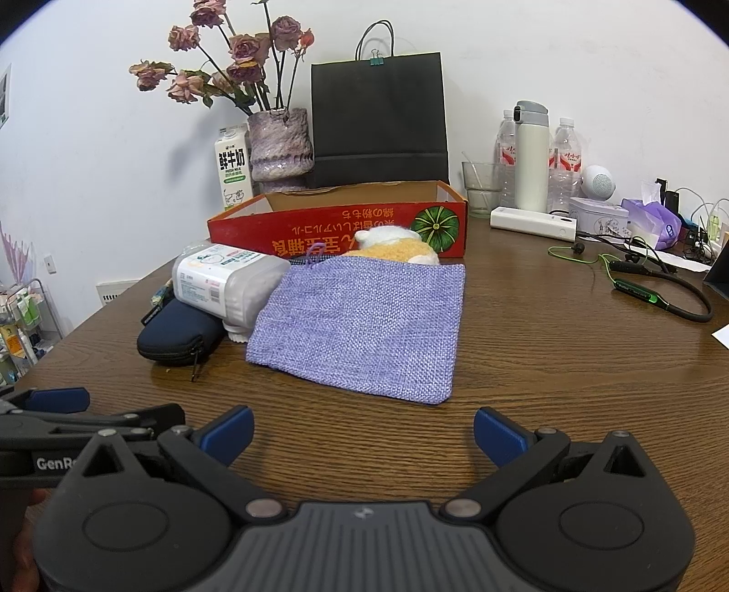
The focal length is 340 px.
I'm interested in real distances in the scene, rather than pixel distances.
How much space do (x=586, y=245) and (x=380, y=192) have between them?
1.202 ft

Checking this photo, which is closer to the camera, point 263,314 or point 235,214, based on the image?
point 263,314

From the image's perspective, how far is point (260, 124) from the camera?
557 mm

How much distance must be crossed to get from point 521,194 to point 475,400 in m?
0.49

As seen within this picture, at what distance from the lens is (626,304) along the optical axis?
27.5cm

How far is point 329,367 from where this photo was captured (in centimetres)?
21.8

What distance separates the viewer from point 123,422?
0.364 ft

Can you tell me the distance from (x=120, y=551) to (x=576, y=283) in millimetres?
408

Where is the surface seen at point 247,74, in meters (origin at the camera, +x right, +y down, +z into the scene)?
(-0.213, -0.454, 0.451)

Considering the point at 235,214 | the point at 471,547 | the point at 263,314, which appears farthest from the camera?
the point at 235,214

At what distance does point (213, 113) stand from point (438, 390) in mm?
863

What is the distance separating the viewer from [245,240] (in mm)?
403

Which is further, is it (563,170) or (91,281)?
(91,281)

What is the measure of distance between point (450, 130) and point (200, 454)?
0.74 m

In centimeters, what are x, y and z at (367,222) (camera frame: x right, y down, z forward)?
(0.1, -12.4, 38.5)

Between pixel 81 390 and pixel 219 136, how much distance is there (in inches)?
25.52

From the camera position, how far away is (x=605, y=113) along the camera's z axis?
0.50 metres

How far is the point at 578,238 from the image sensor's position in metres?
0.47

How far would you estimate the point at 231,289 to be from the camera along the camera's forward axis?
23.0cm

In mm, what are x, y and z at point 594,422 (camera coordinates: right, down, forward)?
(133, 55, 160)

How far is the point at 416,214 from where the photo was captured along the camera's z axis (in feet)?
1.23

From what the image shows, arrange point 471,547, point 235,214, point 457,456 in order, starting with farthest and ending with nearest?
point 235,214, point 457,456, point 471,547

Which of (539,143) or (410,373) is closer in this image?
(410,373)
